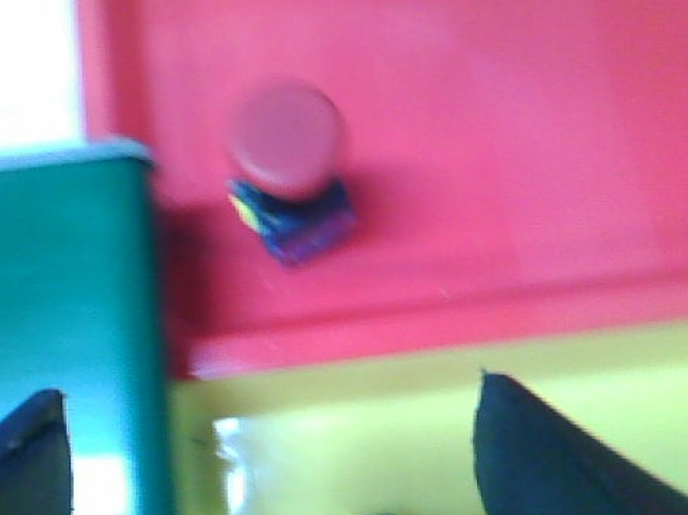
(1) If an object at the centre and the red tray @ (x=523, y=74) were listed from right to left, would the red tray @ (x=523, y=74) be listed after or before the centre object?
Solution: Before
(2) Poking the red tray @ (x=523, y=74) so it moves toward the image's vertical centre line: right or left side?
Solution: Right
